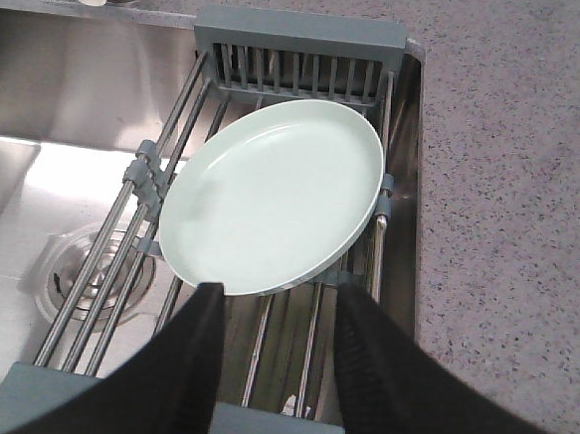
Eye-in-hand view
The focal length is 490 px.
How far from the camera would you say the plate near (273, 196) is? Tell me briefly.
Somewhere near 38.2 cm.

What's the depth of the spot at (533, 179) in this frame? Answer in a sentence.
That's 33.8 cm.

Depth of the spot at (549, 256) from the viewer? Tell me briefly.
Close to 30.1 cm.

